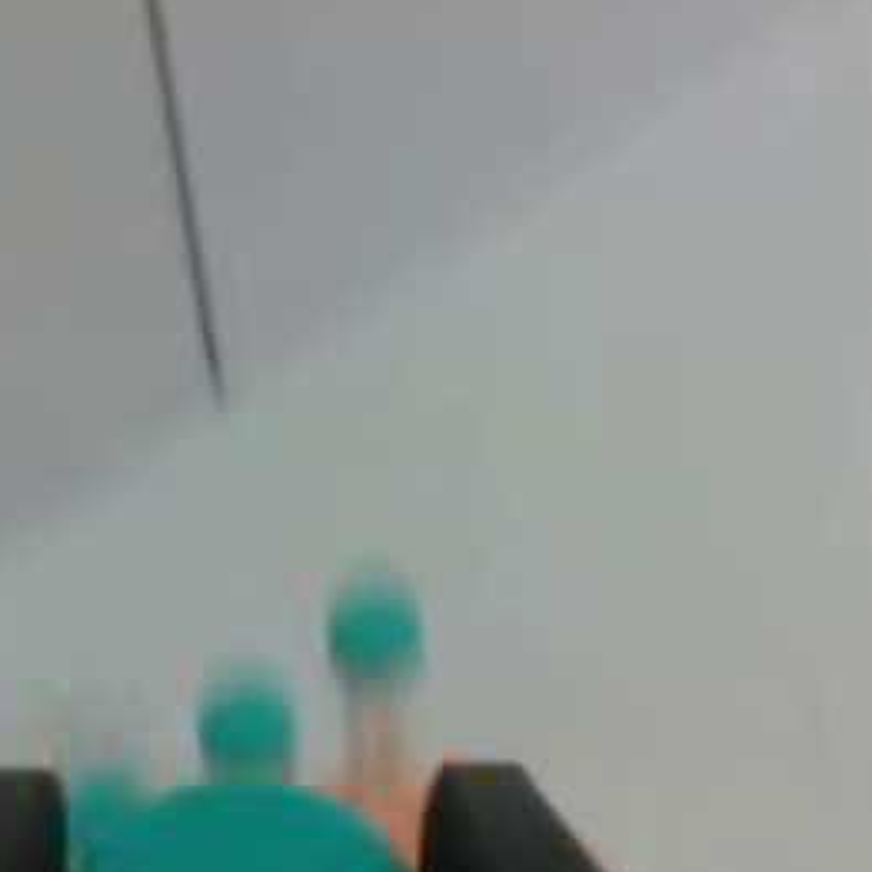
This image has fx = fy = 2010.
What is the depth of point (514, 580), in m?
0.63
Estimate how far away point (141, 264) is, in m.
0.63
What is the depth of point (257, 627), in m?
0.63
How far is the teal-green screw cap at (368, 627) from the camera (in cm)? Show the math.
True span ~ 2.8 cm
Edges: (327, 627), (421, 627)
Apparent span = 421 - 327 = 94 px
Distance from the camera = focal length * true span / apparent span = 2010 * 2.8 / 94 = 59.9 cm
